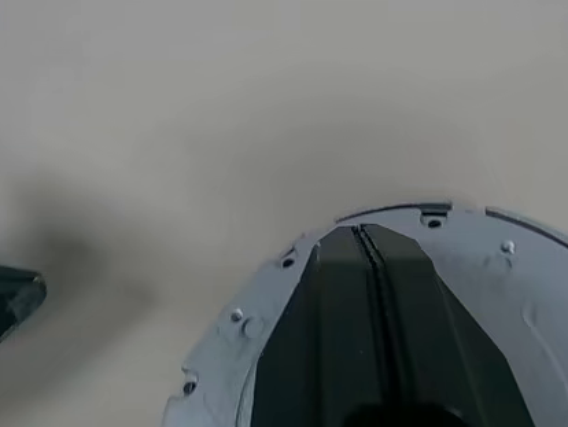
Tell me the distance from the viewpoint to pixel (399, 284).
roughly 70mm

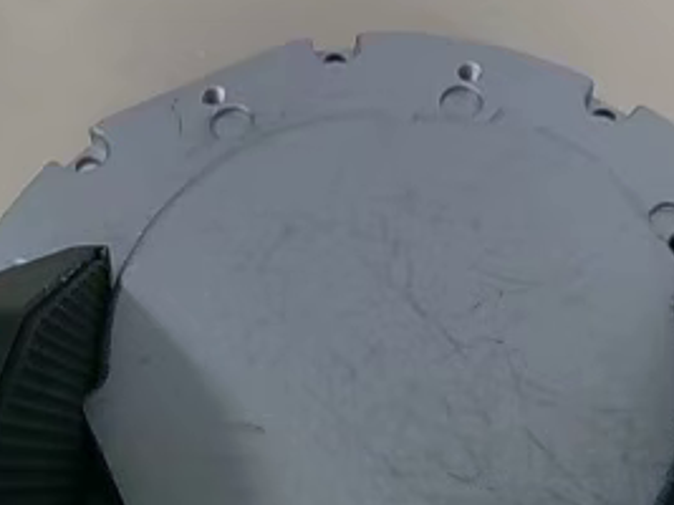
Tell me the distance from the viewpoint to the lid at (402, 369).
roughly 91mm

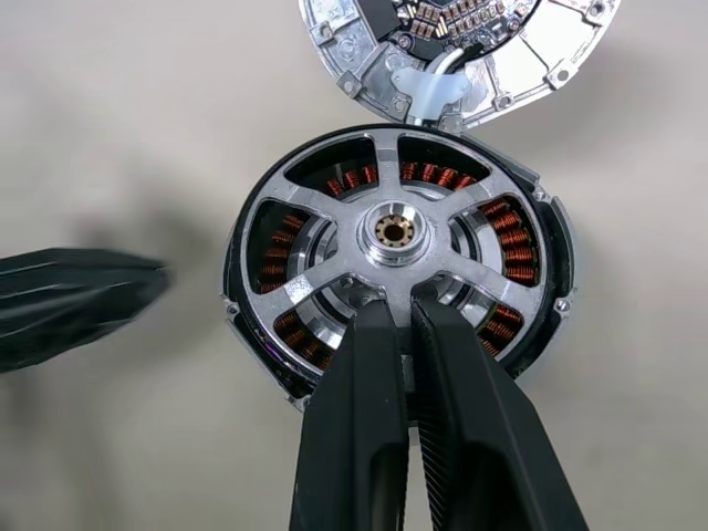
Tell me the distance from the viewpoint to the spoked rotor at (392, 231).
roughly 99mm

